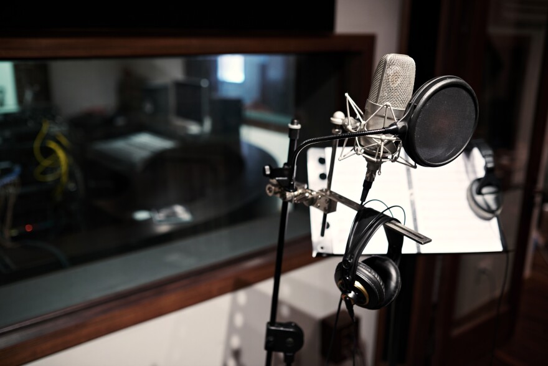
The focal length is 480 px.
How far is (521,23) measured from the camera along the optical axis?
2.10 m

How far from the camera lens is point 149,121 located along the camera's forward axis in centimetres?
315

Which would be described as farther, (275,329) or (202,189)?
(202,189)

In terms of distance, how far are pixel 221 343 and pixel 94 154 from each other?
153 centimetres

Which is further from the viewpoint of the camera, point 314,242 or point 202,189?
point 202,189

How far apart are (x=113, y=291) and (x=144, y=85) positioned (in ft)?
5.78

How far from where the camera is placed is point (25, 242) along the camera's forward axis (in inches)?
82.5

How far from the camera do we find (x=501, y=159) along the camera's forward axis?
7.37 ft

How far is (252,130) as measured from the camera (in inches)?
92.3

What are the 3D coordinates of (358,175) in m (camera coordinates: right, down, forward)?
(0.20, -0.02, 1.15)

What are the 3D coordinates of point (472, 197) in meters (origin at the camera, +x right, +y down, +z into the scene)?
(0.52, 0.04, 1.26)

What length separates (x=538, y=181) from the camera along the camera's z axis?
90.7 inches

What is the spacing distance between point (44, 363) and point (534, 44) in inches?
88.3

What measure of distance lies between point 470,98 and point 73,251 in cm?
179

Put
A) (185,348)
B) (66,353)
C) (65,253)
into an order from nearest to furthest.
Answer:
(66,353), (185,348), (65,253)

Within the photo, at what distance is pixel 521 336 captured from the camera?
2.52 m

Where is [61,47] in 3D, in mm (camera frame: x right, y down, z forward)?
(-544, -346, 1231)

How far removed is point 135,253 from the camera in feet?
6.29

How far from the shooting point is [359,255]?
88 cm

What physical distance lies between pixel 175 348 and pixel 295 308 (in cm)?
53

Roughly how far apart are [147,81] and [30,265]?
1.48 m

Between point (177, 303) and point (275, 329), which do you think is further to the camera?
point (177, 303)

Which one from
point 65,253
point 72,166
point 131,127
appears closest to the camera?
point 65,253
